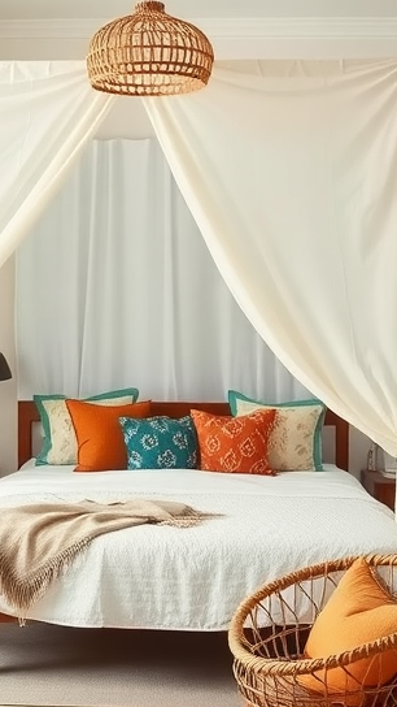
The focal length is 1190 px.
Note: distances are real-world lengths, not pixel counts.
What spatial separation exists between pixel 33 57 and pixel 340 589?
3626 mm

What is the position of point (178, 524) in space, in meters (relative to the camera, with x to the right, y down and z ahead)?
(-0.07, 0.60, 4.16)

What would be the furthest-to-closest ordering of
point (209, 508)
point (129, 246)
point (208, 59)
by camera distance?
point (129, 246)
point (209, 508)
point (208, 59)

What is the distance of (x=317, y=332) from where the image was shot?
4.18m

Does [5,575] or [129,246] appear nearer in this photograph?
[5,575]

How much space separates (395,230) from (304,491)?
4.09 feet

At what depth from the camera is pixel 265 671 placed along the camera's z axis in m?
3.08

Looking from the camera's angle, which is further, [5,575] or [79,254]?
[79,254]

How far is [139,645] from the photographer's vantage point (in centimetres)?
459

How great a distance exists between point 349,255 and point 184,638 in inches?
66.2

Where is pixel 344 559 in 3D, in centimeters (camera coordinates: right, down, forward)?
(46, 64, 372)

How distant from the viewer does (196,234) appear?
6.04 meters

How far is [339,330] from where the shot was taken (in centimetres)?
416

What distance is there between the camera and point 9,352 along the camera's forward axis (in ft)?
20.2

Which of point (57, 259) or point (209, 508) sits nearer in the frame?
point (209, 508)

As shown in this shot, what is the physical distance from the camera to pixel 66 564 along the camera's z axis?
3951 mm

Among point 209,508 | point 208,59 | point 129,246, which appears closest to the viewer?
point 208,59

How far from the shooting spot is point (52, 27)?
6057 mm

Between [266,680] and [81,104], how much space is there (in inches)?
83.9

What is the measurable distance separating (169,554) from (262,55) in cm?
311

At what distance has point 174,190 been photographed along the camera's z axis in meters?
6.06

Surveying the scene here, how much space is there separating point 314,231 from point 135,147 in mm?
2141

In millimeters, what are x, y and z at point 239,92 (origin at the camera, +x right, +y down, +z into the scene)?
(141, -906, 4179)
